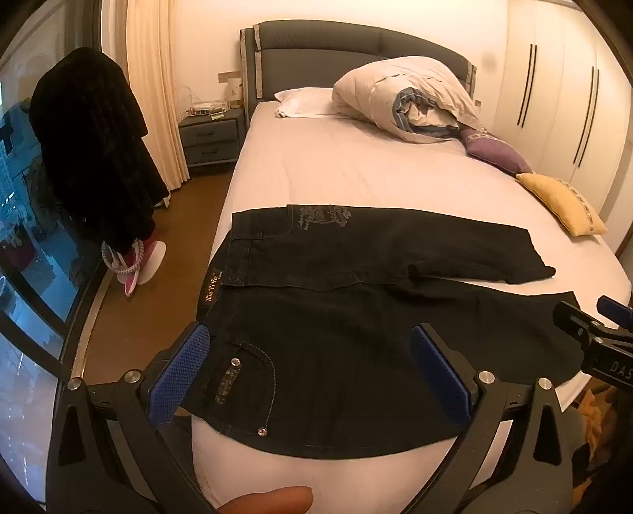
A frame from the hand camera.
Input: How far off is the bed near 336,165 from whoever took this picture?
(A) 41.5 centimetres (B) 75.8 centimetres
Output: (B)
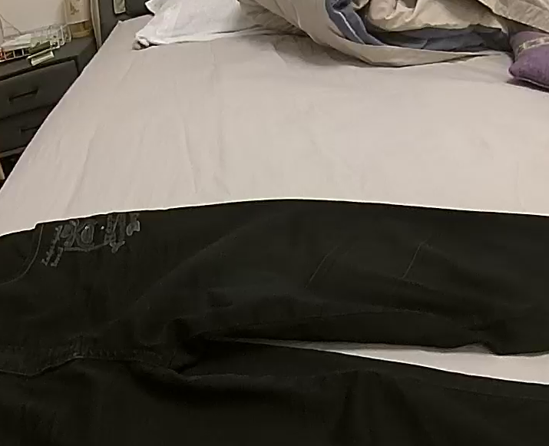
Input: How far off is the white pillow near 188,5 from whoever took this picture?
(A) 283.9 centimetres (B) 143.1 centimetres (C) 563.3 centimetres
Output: (B)
